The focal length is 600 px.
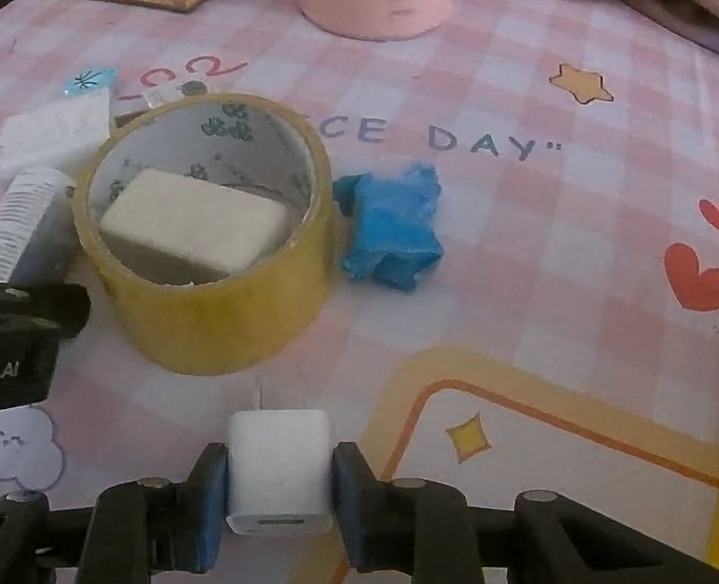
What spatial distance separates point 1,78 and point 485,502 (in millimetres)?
329

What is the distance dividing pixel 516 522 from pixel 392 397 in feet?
0.318

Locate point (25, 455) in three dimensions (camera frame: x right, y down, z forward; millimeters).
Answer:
(-106, 52, 164)

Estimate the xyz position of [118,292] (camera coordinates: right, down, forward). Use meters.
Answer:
(-0.069, 0.000, 0.162)

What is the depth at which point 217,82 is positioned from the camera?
0.906 feet

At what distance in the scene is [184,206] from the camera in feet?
0.567

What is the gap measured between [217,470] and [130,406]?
0.242 feet

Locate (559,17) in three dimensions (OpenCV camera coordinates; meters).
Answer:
(0.129, -0.170, 0.331)

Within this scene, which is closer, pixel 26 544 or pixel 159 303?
pixel 26 544

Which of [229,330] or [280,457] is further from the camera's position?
[229,330]

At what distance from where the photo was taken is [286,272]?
0.549ft

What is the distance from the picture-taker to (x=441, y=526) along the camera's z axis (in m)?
0.082

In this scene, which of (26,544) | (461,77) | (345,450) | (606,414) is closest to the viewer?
(26,544)

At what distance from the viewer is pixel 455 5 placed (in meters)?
0.330

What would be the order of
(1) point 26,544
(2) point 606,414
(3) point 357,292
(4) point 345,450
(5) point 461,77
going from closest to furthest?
1. (1) point 26,544
2. (4) point 345,450
3. (2) point 606,414
4. (3) point 357,292
5. (5) point 461,77

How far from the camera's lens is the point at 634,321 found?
0.670 ft

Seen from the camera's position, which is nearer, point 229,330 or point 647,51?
point 229,330

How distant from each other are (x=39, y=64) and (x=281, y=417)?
0.914ft

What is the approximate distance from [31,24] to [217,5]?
129mm

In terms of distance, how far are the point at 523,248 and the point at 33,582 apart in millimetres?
196

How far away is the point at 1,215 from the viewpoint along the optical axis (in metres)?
0.180

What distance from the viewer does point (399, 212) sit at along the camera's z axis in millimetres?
198

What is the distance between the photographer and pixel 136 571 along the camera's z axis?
0.064m
